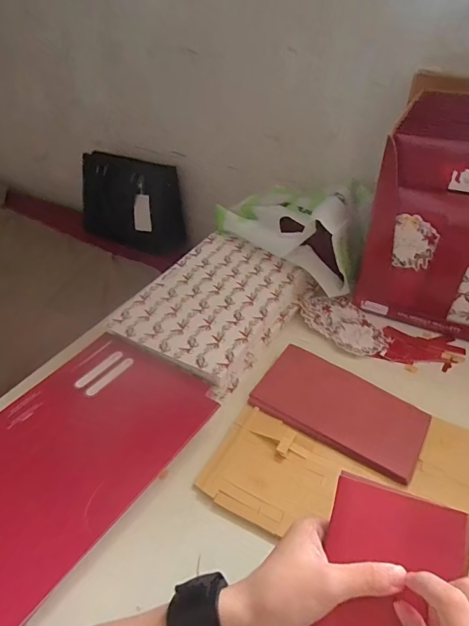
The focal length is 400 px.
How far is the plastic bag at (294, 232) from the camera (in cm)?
62.4
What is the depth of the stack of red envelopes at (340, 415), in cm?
44.2
